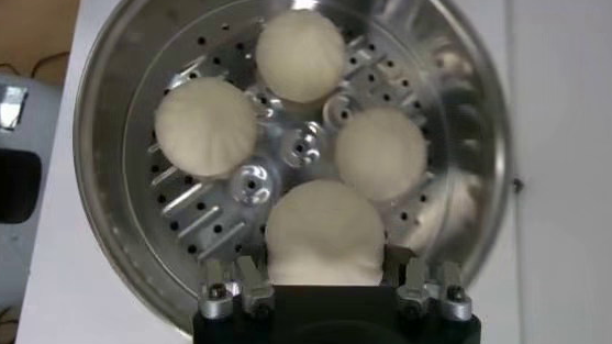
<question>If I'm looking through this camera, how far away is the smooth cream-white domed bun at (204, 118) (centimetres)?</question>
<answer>24.7 cm, roughly.</answer>
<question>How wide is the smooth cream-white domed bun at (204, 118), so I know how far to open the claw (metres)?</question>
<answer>The smooth cream-white domed bun at (204, 118): about 0.072 m.</answer>
